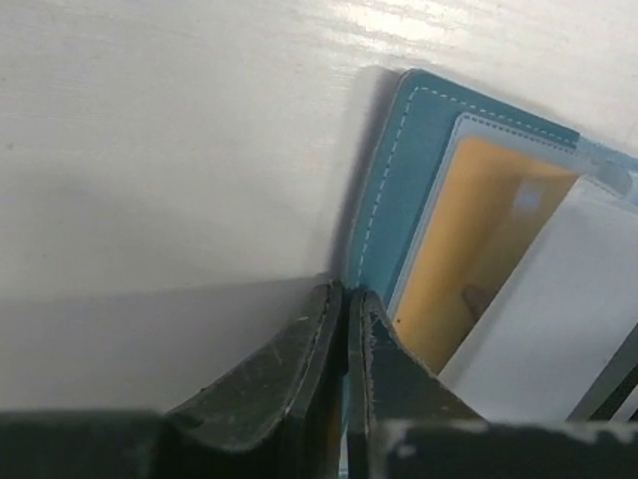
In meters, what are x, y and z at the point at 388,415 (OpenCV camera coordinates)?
(0.008, 0.021, 0.077)

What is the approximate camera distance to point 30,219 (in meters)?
0.117

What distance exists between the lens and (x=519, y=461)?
32 mm

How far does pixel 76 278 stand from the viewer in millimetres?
124

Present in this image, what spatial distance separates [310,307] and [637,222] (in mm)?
77

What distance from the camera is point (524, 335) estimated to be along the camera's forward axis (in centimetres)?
15.1

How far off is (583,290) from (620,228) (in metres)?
0.017

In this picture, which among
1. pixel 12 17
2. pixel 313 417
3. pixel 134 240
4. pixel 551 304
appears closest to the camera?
pixel 313 417

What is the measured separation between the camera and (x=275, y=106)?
133 mm

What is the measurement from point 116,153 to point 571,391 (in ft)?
0.401

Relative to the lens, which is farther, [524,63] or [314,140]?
[524,63]

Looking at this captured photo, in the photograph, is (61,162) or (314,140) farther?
(314,140)

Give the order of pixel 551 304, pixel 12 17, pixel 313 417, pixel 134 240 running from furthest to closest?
pixel 551 304 > pixel 134 240 > pixel 12 17 > pixel 313 417

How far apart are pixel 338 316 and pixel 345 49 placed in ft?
0.185

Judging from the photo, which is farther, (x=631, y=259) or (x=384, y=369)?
(x=631, y=259)

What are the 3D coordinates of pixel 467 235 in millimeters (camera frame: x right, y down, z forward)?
(39, -1, 166)

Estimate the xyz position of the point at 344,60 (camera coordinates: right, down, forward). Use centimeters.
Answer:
(0.6, -3.8, 13.8)

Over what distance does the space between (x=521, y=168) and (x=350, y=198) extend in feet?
0.166

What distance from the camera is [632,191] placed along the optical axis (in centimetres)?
19.7

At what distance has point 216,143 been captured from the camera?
129 mm

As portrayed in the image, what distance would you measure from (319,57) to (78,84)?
4.8cm

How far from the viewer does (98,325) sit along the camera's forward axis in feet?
0.422

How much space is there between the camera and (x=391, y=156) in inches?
5.77
